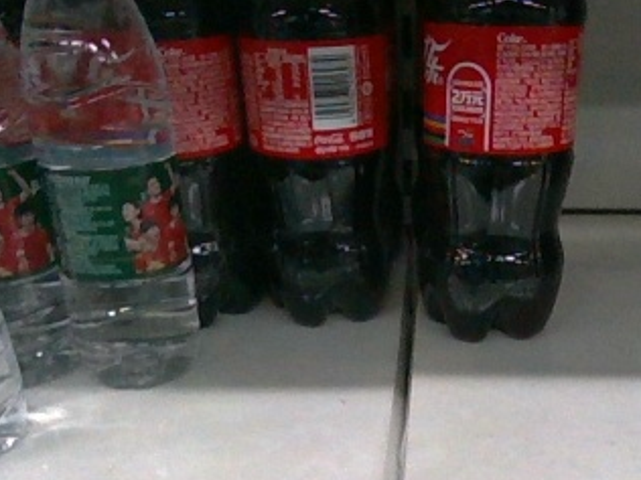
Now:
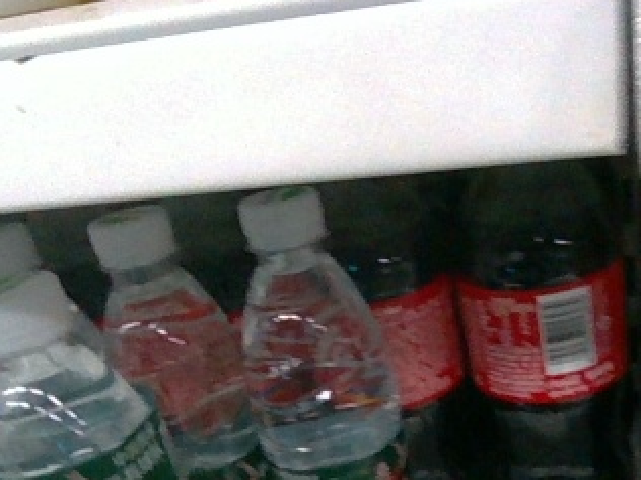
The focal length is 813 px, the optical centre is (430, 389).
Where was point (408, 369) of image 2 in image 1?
[186, 117]
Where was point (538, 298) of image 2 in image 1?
[309, 50]
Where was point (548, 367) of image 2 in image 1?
[315, 122]
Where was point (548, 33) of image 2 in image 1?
out of view
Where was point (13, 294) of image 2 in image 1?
out of view
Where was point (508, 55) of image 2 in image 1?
out of view
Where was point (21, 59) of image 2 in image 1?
out of view
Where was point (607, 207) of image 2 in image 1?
out of view
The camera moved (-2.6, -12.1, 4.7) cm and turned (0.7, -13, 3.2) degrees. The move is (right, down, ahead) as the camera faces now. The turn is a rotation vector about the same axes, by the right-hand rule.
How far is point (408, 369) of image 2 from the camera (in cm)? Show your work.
Match in image 1: (186, 117)
Lens distortion: small
Corrected for the turn = (186, 117) rotated by (-0.7, 13, -3.2) degrees = (364, 148)
Disparity in y = 148 - 369 = -221 px
Pixels from centre = 148 - 389 = -241 px
Depth = (focal length * move down - pixels from centre * move ahead) / disparity = (813 * (-12.1) - (-241) * 4.7) / (-221) = (-9837.3 - (-1132.7)) / (-221) = -8704.6 / (-221) = 39.4 cm
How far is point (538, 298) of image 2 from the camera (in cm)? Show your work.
Match in image 1: (309, 50)
Lens distortion: small
Corrected for the turn = (309, 50) rotated by (-0.7, 13, -3.2) degrees = (476, 67)
Disparity in y = 67 - 298 = -231 px
Pixels from centre = 67 - 389 = -322 px
Depth = (focal length * move down - pixels from centre * move ahead) / disparity = (813 * (-12.1) - (-322) * 4.7) / (-231) = (-9837.3 - (-1513.4)) / (-231) = -8323.9 / (-231) = 36.0 cm
